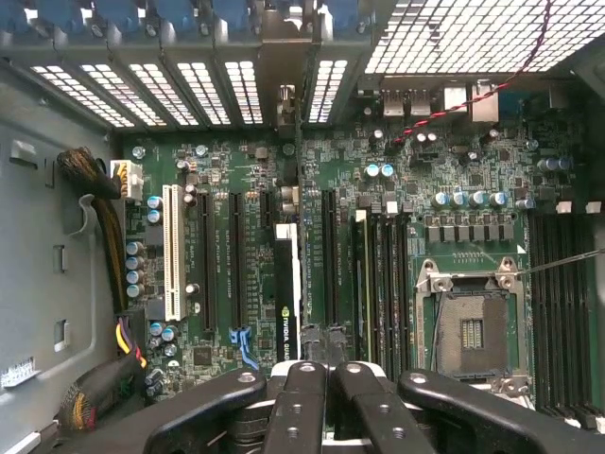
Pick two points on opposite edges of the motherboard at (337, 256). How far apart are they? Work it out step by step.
Physical size ≈ 27.2 cm
Endpoints: (127, 262), (532, 251)
Size in the image = √((532 − 127)² + (262 − 251)²) = 405 px
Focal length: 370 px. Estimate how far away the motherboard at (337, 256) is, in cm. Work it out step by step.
Distance = focal length × physical size / size in the image = 370 × 27.2 / 405 = 24.8 cm
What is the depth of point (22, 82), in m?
0.162
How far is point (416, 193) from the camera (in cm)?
25.4
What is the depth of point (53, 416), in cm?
17.4
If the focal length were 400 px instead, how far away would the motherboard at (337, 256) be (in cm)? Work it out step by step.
Distance = focal length × physical size / size in the image = 400 × 27.2 / 405 = 26.9 cm
